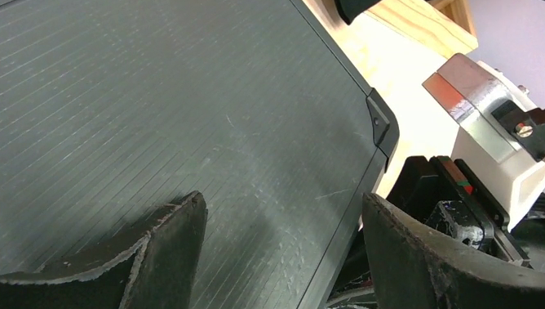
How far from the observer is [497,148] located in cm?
15.4

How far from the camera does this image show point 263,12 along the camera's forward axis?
8.49 inches

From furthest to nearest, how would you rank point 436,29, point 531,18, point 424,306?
point 531,18, point 436,29, point 424,306

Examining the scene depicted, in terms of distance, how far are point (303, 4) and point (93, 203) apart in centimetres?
18.5

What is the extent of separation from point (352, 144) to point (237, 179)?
0.301ft

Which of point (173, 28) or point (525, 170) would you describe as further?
point (173, 28)

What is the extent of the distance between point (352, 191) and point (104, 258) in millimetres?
160

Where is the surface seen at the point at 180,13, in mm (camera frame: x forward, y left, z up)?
(179, 46, 71)

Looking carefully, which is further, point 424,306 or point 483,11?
point 483,11

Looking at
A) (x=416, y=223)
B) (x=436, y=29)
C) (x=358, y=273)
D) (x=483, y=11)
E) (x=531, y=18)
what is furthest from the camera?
(x=483, y=11)

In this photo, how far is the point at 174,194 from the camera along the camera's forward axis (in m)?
0.150

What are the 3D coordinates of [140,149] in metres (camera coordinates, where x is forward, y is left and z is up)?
(0.147, 0.055, 0.002)

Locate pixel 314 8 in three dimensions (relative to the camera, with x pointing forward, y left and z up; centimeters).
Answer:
(39.3, -4.7, 16.3)

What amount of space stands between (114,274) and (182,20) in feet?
0.460

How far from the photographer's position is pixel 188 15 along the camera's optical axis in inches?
7.13

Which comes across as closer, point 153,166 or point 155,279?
point 155,279

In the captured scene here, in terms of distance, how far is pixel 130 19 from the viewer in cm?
16.2

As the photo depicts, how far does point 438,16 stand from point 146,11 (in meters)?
0.448

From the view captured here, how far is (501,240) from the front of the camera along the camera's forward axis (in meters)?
0.154

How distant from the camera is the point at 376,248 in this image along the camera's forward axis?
12.5 cm

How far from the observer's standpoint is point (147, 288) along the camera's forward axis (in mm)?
91

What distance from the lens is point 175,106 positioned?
0.162m

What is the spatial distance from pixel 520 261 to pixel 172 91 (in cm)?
17.1
